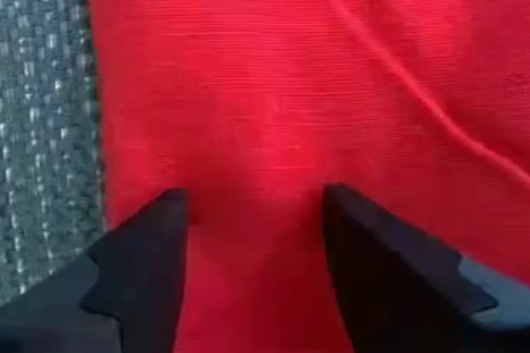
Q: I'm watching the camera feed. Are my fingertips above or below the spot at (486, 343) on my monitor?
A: Above
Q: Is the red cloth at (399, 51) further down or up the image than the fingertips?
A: Up
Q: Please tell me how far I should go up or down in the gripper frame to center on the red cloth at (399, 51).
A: Up: 0.034 m
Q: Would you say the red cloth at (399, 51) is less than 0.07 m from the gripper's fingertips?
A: Yes
